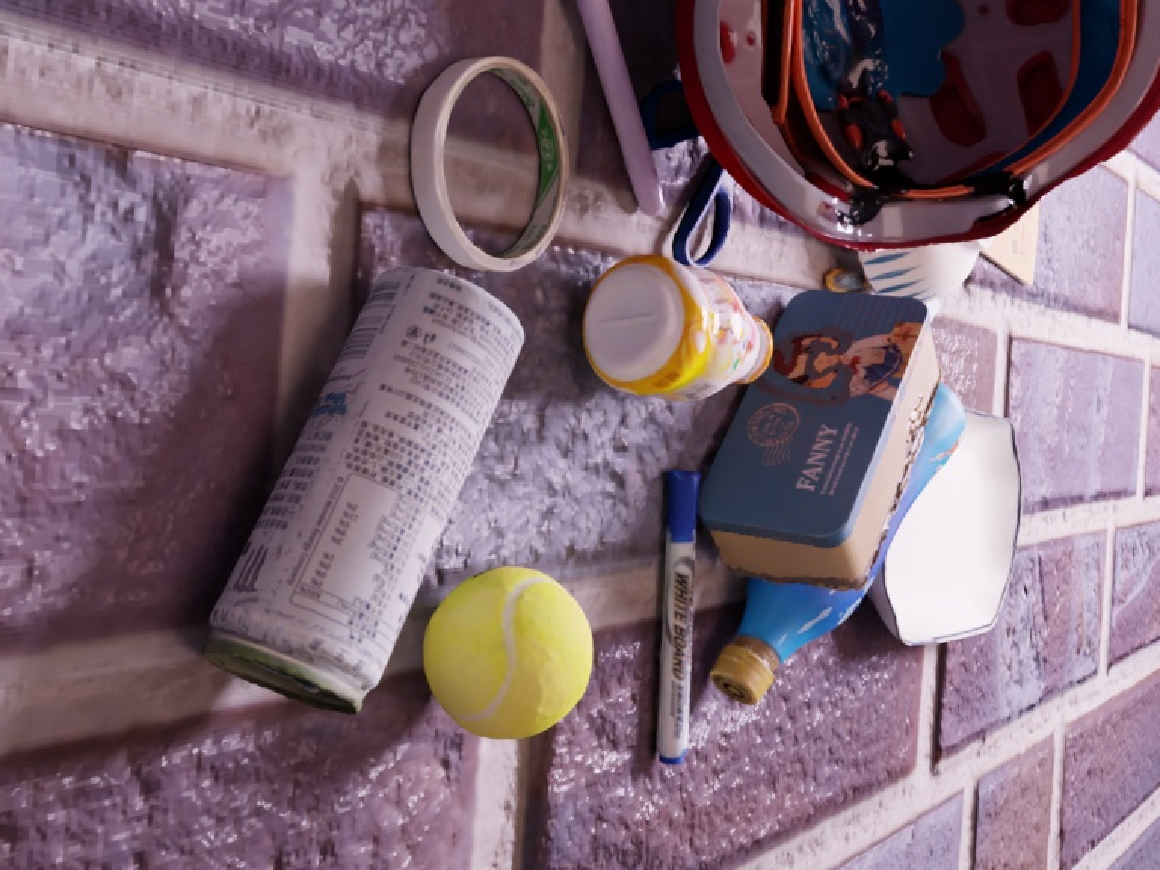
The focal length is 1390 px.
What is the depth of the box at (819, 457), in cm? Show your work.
Endpoints: (876, 295), (766, 580)
Actual size ≈ 16.4 cm
Size in the image = sqrt((876 - 766)^2 + (580 - 295)^2) = 305 px
Depth = focal length * actual size / size in the image = 1390 * 16.4 / 305 = 74.7 cm
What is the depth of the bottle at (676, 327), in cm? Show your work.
Endpoints: (581, 332), (771, 332)
Actual size ≈ 8.8 cm
Size in the image = 771 - 581 = 190 px
Depth = focal length * actual size / size in the image = 1390 * 8.8 / 190 = 64.4 cm
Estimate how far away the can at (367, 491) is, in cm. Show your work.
Endpoints: (471, 282), (271, 691)
Actual size ≈ 15.6 cm
Size in the image = sqrt((471 - 271)^2 + (691 - 282)^2) = 455 px
Depth = focal length * actual size / size in the image = 1390 * 15.6 / 455 = 47.7 cm
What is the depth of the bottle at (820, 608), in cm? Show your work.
Endpoints: (966, 419), (711, 682)
Actual size ≈ 20.5 cm
Size in the image = sqrt((966 - 711)^2 + (682 - 419)^2) = 366 px
Depth = focal length * actual size / size in the image = 1390 * 20.5 / 366 = 77.9 cm
